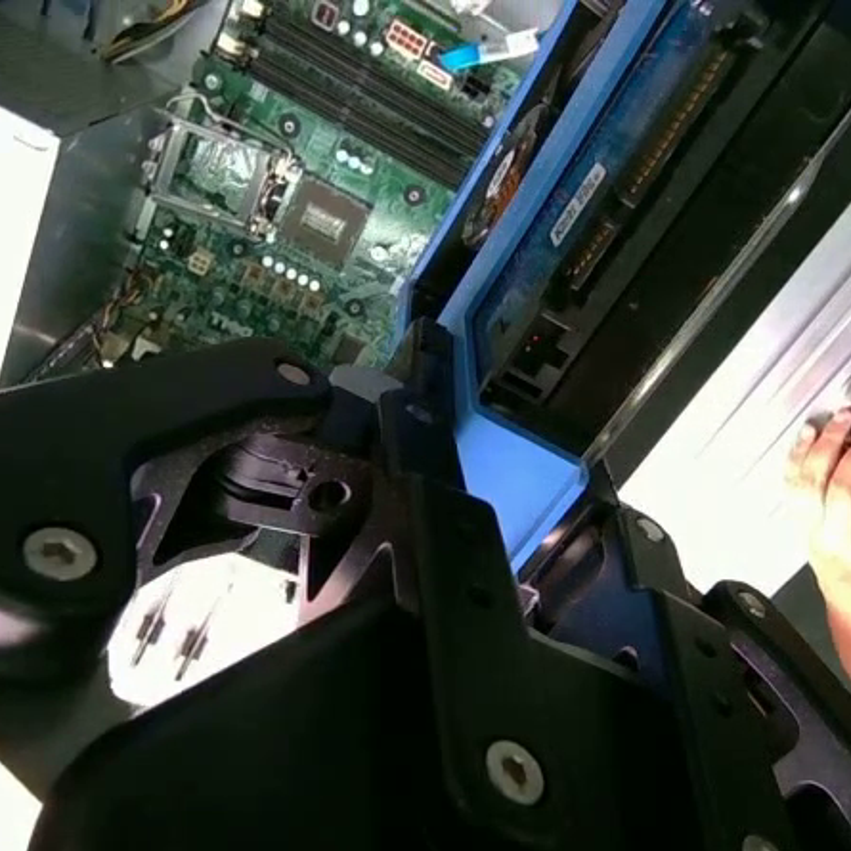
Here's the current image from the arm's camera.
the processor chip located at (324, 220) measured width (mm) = 42
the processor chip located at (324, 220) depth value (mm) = 424
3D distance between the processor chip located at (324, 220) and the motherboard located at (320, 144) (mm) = 40
